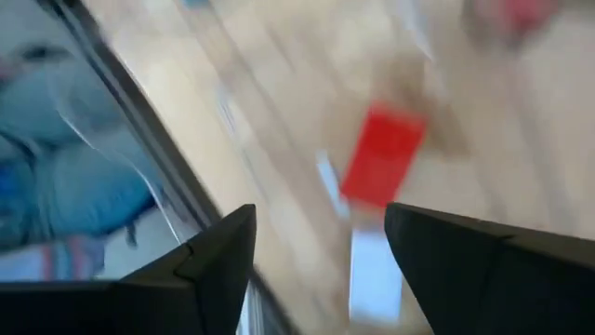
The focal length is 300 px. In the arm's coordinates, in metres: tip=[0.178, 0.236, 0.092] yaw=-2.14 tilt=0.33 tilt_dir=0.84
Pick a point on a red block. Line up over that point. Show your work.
Red block: pixel (383, 154)
Spot straight below the gripper: (358, 158)
Error right in the picture ~ 0.015 m
Error up in the picture ~ 0.002 m
Picture right, in the arm's axes = (cos(yaw), sin(yaw)) = (cos(-2.14), sin(-2.14)) = (-0.539, -0.842)
Picture up, in the arm's axes = (-sin(yaw), cos(yaw)) = (0.842, -0.539)
Move = error right * picture right + error up * picture up = 0.015 * (-0.539, -0.842) + 0.002 * (0.842, -0.539) = (-0.006, -0.014) m
Goal = tip + move = (0.178, 0.236) + (-0.006, -0.014) = (0.172, 0.222) m
Length of the move = sqrt((-0.006)**2 + (-0.014)**2) = 0.015 m
Lined up before moving (within 0.02 m)? 0.015 < 0.02, so yes
